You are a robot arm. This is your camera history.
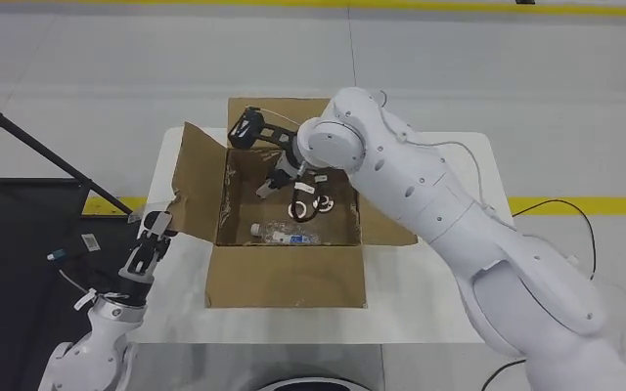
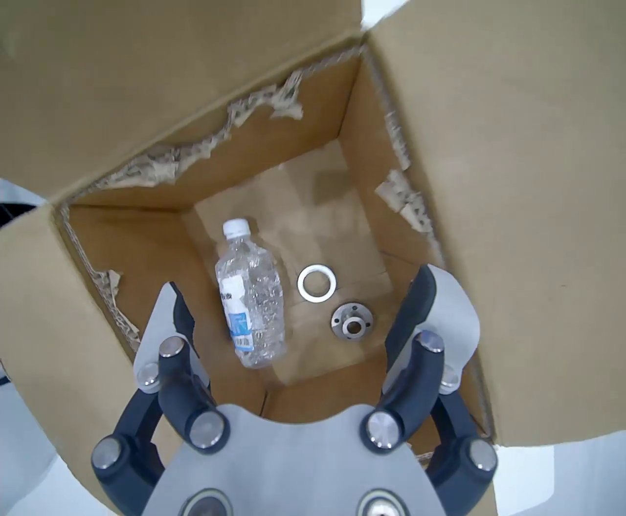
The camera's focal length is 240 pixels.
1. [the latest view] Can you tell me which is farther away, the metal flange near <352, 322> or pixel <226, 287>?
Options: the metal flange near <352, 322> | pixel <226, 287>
the metal flange near <352, 322>
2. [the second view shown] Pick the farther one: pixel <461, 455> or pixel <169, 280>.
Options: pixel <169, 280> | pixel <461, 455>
pixel <169, 280>
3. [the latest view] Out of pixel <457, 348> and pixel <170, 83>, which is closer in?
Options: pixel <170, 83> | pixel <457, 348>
pixel <457, 348>
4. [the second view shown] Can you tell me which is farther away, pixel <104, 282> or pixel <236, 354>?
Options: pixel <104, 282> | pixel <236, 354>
pixel <236, 354>
